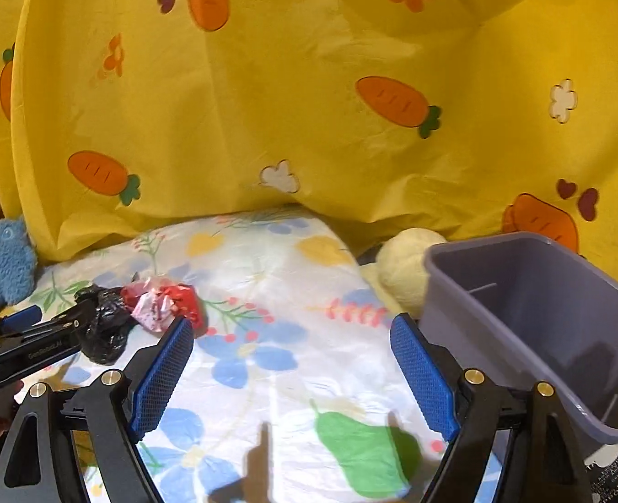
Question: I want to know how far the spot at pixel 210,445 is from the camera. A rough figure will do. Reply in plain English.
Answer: The camera sees the spot at pixel 210,445 at a depth of 7 in.

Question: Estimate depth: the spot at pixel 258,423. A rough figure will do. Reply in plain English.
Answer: In camera coordinates, the spot at pixel 258,423 has a depth of 7 in.

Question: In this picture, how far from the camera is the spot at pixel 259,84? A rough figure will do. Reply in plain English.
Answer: The range from the camera to the spot at pixel 259,84 is 14 in.

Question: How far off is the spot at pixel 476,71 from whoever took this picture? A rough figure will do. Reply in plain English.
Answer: The scene depth at the spot at pixel 476,71 is 15 in.

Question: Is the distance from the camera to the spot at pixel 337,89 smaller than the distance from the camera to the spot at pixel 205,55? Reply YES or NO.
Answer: NO

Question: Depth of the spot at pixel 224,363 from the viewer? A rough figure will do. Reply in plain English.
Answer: From the lens, the spot at pixel 224,363 is about 9 in away.

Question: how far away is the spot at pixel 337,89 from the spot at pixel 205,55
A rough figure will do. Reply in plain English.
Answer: The direct distance between the spot at pixel 205,55 and the spot at pixel 337,89 works out to 9 in.

